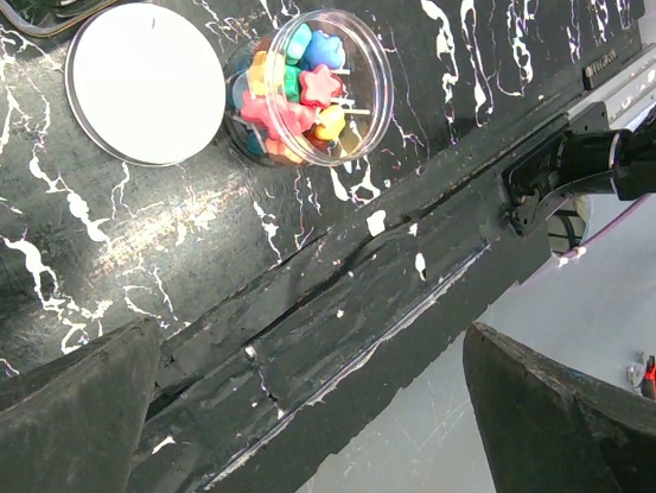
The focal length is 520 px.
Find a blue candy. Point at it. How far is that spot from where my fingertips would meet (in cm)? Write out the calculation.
Where the fingertips would meet: at (308, 328), depth ≈ 14.9 cm
Blue candy: at (324, 54), depth ≈ 29.1 cm
Forward = object depth - fingertip depth = 29.1 - 14.9 = 14.2 cm
Right of the fingertips ≈ 0.7 cm
Down from the fingertips ≈ -13.9 cm
Total distance = √(forward² + right² + down²) = √(14.2² + 0.7² + (-13.9)²) = 19.9 cm
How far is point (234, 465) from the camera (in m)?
0.34
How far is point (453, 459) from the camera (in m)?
0.48
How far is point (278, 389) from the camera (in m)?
0.36
